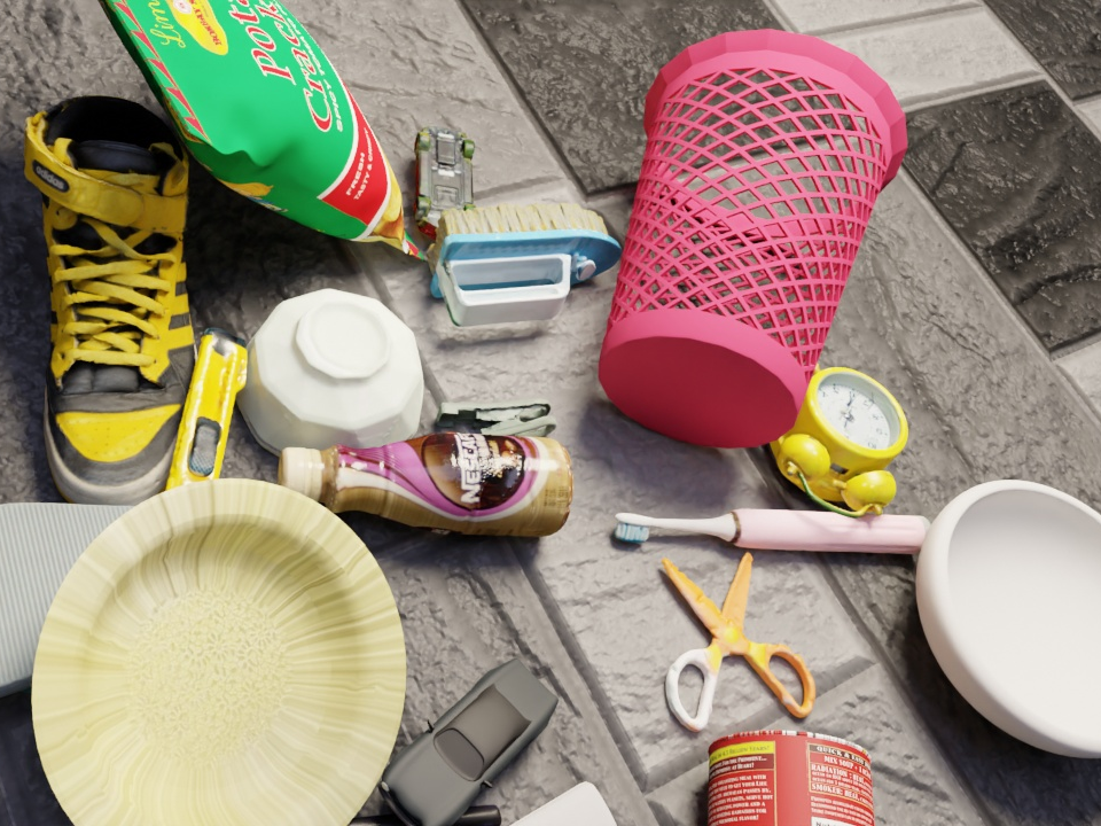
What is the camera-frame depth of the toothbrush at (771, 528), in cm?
68.1
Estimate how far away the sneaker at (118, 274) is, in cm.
58.3
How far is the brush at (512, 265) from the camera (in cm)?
71.4
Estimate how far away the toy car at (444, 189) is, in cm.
74.1
